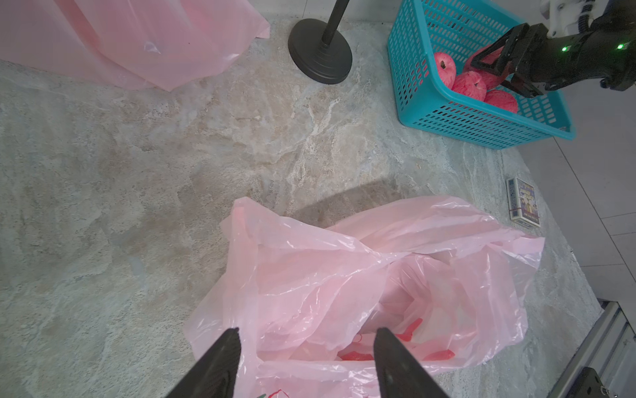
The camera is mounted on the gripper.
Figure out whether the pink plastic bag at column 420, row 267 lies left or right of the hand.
right
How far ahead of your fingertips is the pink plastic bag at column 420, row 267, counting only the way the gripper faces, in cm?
~16.3 cm
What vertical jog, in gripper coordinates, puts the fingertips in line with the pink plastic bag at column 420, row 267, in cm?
down 10.9 cm
